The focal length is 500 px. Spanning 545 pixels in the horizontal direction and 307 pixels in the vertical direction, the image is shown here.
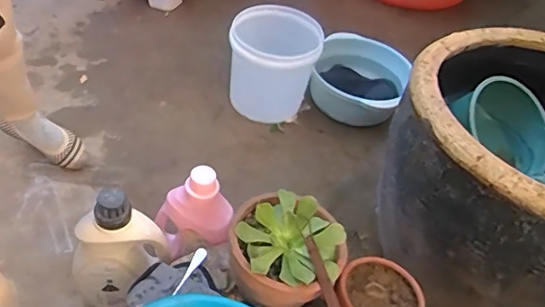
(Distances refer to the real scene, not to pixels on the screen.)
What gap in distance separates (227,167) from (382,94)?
55.9 cm

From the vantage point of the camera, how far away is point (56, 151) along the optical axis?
1.194m

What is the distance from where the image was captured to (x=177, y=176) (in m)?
1.268

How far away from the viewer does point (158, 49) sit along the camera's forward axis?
5.400ft

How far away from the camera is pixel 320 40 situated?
1413mm

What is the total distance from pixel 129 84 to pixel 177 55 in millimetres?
202

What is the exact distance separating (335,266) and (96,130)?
0.849 m

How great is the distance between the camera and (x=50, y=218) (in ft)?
3.704

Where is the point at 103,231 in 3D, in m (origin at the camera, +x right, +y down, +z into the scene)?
(-0.289, 0.133, 0.842)

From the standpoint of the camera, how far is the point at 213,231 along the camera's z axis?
925 millimetres

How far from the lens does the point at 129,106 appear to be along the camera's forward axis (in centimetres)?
145.0

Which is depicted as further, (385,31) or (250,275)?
(385,31)

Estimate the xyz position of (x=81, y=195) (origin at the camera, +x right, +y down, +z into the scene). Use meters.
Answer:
(-0.467, 0.103, 1.192)

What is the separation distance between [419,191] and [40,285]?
77.2 cm

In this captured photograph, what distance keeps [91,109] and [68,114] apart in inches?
2.59

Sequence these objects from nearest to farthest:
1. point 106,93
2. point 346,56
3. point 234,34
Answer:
point 234,34 < point 106,93 < point 346,56

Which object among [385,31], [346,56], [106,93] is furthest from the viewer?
[385,31]

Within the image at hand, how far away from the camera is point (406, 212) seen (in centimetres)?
96.9

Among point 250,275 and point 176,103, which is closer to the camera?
point 250,275

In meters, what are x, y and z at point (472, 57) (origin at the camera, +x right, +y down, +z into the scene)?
(0.471, -0.231, 1.245)

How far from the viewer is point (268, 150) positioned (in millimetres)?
1443

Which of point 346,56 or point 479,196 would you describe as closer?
point 479,196

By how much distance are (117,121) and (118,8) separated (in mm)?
591
